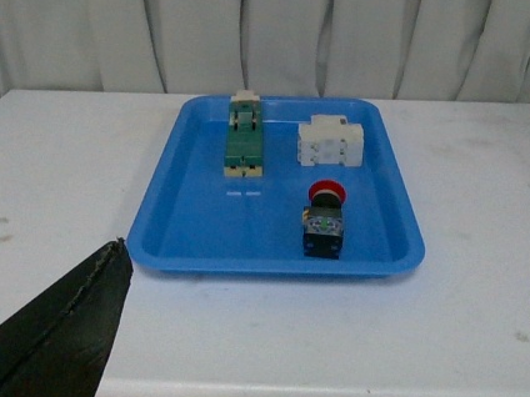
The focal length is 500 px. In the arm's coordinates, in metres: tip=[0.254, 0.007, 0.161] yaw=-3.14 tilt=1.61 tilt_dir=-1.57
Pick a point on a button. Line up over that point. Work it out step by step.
Button: pixel (325, 220)
Spot straight below the gripper: below the picture
Offset right in the picture ≈ 0.039 m
Offset up in the picture ≈ 0.291 m
Picture right, in the arm's axes = (cos(yaw), sin(yaw)) = (cos(-3.14), sin(-3.14)) = (-1.000, -0.002)
Picture up, in the arm's axes = (-sin(yaw), cos(yaw)) = (0.002, -1.000)
Move = offset right × picture right + offset up × picture up = 0.039 × (-1.000, -0.002) + 0.291 × (0.002, -1.000) = (-0.038, -0.291) m
New position = tip + move = (0.254, 0.007) + (-0.038, -0.291) = (0.216, -0.284) m
Distance to move = √((-0.038)² + (-0.291)²) = 0.293 m
Lined up before moving (within 0.02 m)? 0.293 ≥ 0.02, so no
